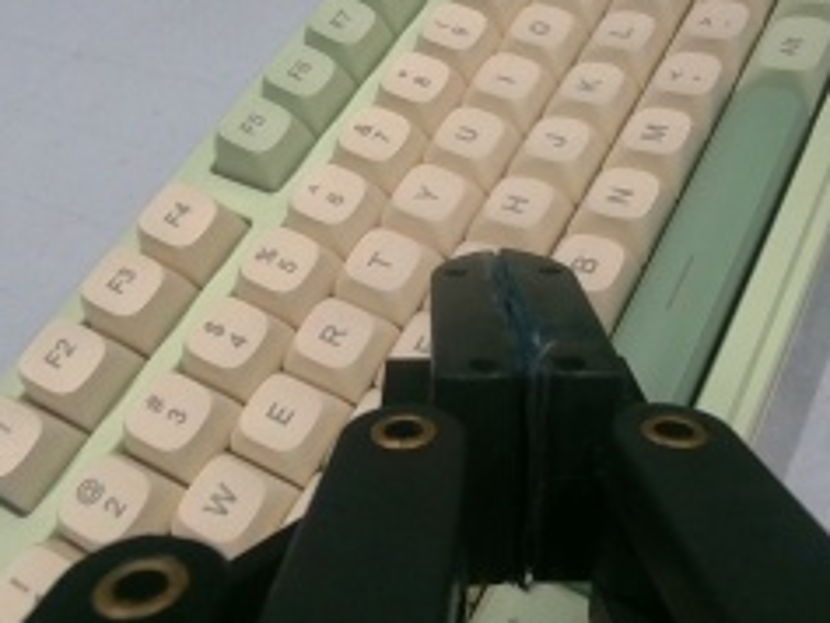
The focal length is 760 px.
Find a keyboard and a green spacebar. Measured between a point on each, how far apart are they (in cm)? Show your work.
Keyboard: at (597, 106), depth: about 16.8 cm
Green spacebar: at (674, 323), depth: about 13.9 cm
Offset in the image plane: about 5.1 cm
Depth offset = 16.8 - 13.9 = 2.9 cm
Distance = sqrt(offset in the image plane^2 + depth offset^2) = sqrt(5.1^2 + 2.9^2) = 5.9 cm
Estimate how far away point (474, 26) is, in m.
0.183
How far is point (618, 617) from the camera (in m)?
0.077
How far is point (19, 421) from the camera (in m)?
0.142
